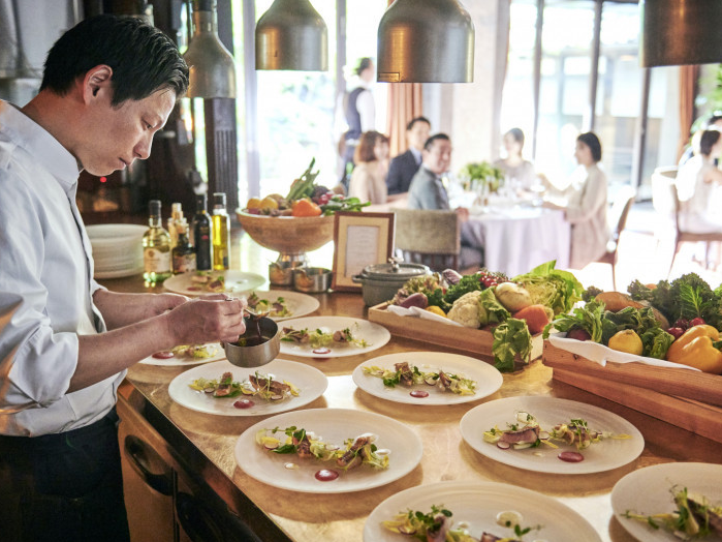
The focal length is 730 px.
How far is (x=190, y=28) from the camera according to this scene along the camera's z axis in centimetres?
341

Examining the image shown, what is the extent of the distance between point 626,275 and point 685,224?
2.49 ft

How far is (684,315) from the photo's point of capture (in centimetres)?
167

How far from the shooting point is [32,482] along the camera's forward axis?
1.52 m

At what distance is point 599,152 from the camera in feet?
18.1

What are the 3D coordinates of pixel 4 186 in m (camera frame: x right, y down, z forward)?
(-0.62, -0.15, 1.25)

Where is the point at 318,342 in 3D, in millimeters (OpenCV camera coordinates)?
(-113, 192, 1937)

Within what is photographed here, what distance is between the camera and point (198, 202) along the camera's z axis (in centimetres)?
260

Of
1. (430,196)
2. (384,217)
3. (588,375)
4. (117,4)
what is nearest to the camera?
(588,375)

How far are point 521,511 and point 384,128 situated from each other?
7.63m

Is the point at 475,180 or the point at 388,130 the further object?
the point at 388,130

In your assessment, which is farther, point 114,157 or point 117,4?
point 117,4

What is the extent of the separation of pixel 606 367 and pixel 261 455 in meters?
0.76

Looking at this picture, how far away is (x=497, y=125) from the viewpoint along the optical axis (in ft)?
29.4

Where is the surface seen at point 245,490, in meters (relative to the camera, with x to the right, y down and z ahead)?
(-0.20, 0.37, 1.23)

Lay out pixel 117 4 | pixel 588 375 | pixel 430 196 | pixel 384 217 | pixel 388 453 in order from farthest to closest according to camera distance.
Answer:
pixel 430 196 > pixel 117 4 > pixel 384 217 > pixel 588 375 > pixel 388 453

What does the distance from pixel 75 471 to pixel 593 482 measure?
3.49 ft

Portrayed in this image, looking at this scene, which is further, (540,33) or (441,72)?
(540,33)

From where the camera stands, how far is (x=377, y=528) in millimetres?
1055

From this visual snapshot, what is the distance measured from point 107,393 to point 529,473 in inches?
36.1

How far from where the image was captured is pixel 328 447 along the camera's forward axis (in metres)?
1.32

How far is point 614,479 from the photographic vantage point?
49.1 inches

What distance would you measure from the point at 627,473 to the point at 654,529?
0.23 m
